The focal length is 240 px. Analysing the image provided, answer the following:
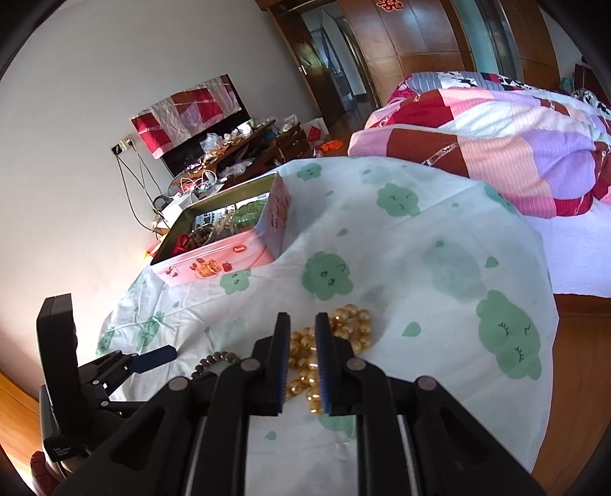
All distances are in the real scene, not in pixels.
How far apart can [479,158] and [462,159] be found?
0.123 feet

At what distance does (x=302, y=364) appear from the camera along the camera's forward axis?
146 millimetres

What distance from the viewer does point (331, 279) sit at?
20.9 cm

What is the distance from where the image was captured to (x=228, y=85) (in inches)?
58.54

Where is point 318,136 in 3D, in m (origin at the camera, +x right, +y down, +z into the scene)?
(0.241, -1.432, 2.432)

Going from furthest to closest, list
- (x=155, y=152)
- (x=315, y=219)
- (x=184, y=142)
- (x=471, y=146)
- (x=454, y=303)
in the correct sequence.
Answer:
(x=184, y=142), (x=155, y=152), (x=471, y=146), (x=315, y=219), (x=454, y=303)

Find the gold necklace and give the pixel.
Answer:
(344, 324)

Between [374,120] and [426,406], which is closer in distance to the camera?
[426,406]

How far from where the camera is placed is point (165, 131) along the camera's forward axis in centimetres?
117.2

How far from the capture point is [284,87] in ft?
7.20

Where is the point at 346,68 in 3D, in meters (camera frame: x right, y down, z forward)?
(0.876, -3.429, 3.057)

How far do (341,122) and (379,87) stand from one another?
0.84 meters

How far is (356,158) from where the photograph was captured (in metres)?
0.35

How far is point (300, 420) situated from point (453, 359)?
0.347 feet

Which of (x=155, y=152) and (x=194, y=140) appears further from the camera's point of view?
(x=194, y=140)

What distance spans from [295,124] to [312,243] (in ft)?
6.25

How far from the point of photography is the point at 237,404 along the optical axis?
0.06 metres

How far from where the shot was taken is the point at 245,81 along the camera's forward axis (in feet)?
5.80

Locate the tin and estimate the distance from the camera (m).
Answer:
(229, 244), 0.250 m
